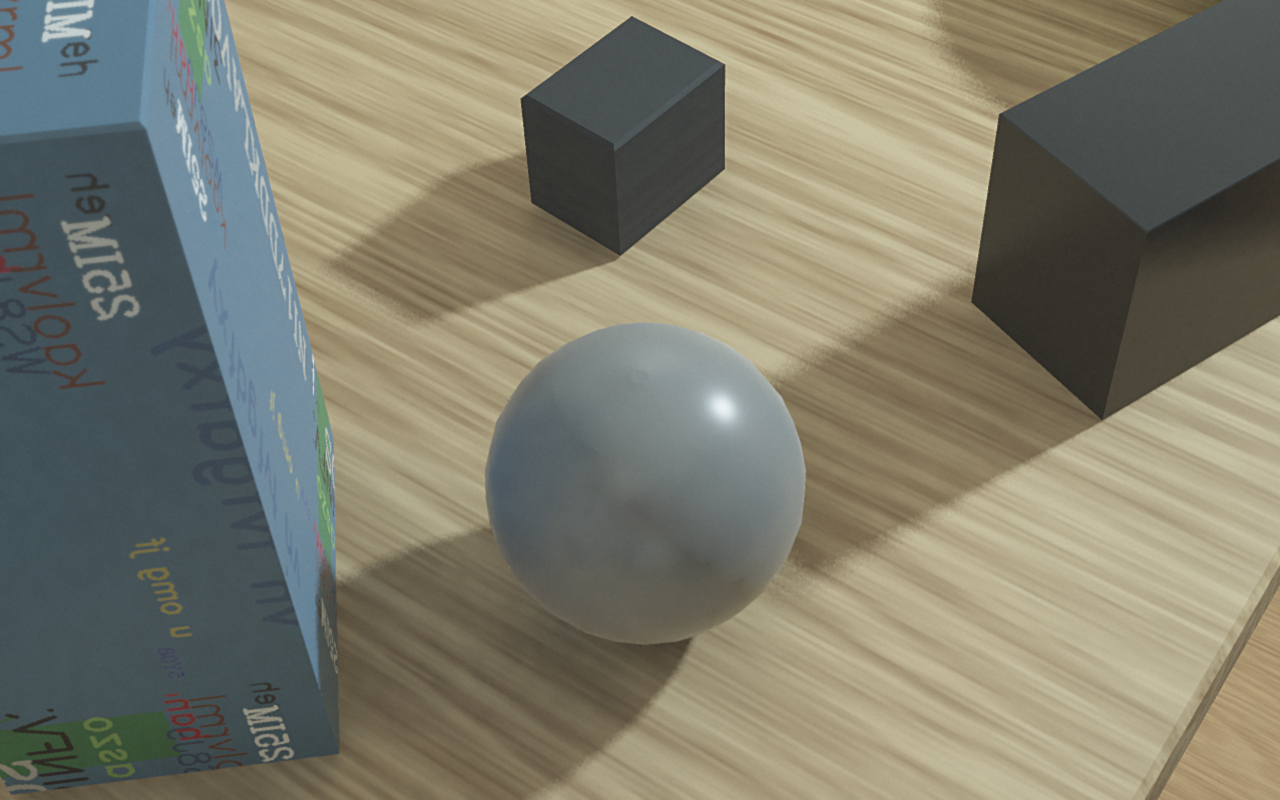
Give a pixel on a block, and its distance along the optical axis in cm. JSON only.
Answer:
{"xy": [625, 133], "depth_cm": 45.2}

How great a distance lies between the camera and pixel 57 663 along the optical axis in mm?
348

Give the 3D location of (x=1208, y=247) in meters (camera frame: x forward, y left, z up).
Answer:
(0.410, -0.126, 0.034)

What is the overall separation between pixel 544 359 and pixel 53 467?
11.0 centimetres

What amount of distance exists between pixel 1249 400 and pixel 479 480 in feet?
0.600

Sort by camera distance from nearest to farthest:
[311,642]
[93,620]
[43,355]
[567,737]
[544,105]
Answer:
[43,355] < [93,620] < [311,642] < [567,737] < [544,105]

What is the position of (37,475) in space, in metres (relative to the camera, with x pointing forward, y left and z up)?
(0.307, 0.100, -0.013)

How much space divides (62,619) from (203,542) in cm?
3.4

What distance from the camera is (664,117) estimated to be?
1.507 ft

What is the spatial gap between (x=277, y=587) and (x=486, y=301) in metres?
0.146

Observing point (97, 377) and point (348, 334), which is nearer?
point (97, 377)

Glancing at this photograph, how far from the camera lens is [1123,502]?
42.1 cm

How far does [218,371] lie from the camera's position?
0.294 m

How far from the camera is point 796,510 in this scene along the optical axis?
375mm

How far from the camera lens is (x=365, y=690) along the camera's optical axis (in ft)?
1.297

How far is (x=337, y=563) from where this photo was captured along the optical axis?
41.7 centimetres

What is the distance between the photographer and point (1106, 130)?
41.1 centimetres

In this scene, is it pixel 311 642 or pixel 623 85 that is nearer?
pixel 311 642
